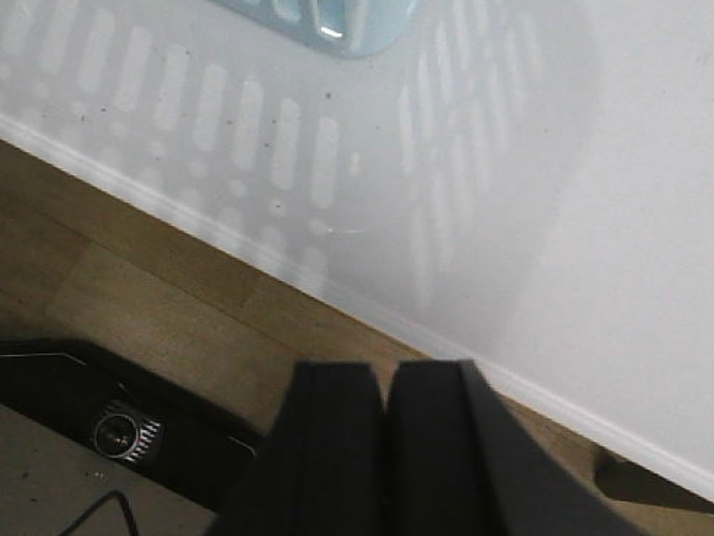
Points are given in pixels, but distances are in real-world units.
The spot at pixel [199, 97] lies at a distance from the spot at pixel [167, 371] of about 83 centimetres.
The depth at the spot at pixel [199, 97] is 32 centimetres.
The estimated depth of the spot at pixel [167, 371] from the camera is 109 centimetres.
